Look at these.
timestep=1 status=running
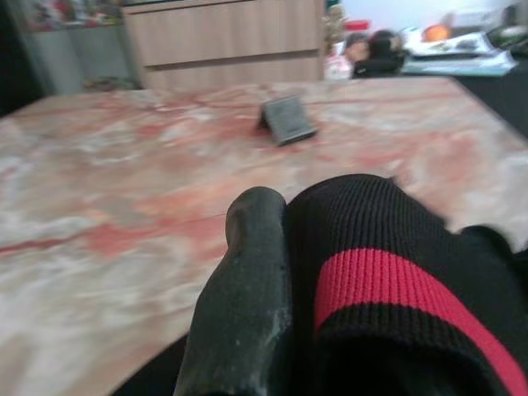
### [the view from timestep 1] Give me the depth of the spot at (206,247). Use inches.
The spot at (206,247) lies at roughly 11.9 inches from the camera.

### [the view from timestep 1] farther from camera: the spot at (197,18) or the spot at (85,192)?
Comparing how far the spot at (197,18) and the spot at (85,192) are from the camera, the farther is the spot at (197,18).

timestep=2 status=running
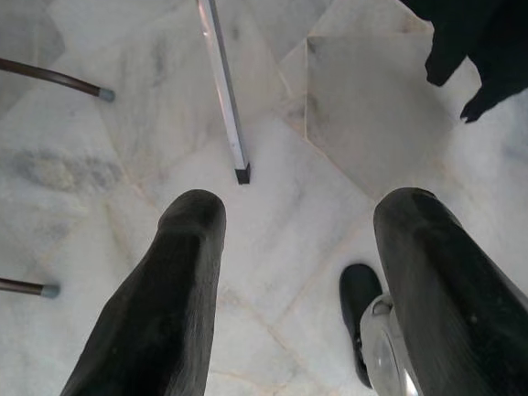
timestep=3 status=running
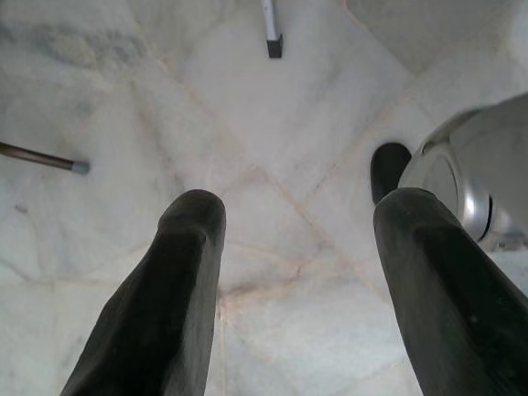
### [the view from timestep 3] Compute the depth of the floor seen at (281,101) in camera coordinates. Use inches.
The floor seen at (281,101) is at a depth of 24.3 inches.

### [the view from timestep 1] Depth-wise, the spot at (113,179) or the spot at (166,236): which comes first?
For the spot at (113,179) versus the spot at (166,236), closer to the camera is the spot at (166,236).

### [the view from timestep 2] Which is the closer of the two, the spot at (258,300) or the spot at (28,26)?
Of the spot at (258,300) and the spot at (28,26), the camera is closer to the spot at (258,300).

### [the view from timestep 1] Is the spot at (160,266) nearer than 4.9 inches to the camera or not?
no

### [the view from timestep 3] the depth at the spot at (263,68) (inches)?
Along the camera's viewing axis, the spot at (263,68) is 24.3 inches out.

